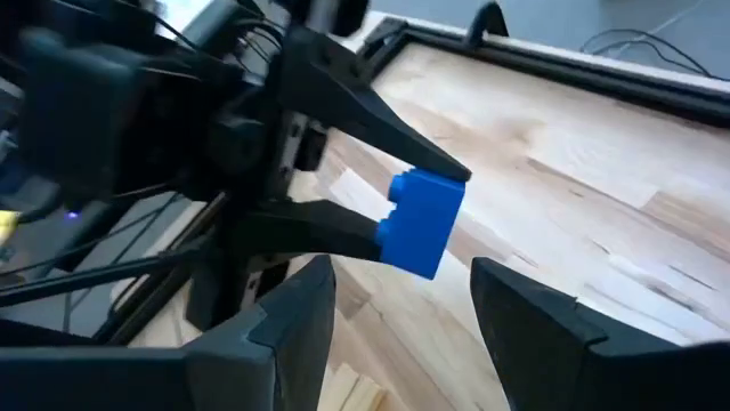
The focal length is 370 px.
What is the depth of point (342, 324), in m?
0.409
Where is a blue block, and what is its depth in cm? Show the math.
Position in the image: (427, 195)
Endpoints: (401, 267), (432, 174)
Span in pixels = √((432 - 401)² + (267 - 174)²) = 98 px
True span ≈ 3.3 cm
Distance from the camera = focal length × true span / span in pixels = 370 × 3.3 / 98 = 12.5 cm
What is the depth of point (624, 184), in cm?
32.5
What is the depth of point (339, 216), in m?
0.169
